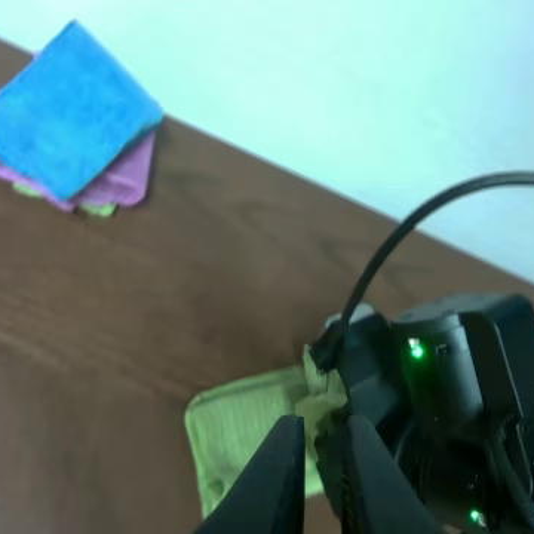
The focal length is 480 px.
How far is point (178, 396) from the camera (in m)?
0.421
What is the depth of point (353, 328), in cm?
32.4
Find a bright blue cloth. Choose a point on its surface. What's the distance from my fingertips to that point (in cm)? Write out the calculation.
Where the fingertips would meet: pixel (314, 438), depth: about 9.5 cm
Bright blue cloth: pixel (60, 120), depth: about 42.8 cm
Forward = object depth - fingertip depth = 42.8 - 9.5 = 33.3 cm
Right of the fingertips: about -23.1 cm
Down from the fingertips: about -16.6 cm
Total distance = sqrt(forward^2 + right^2 + down^2) = sqrt(33.3^2 + (-23.1)^2 + (-16.6)^2) = 43.8 cm
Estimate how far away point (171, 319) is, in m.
0.456
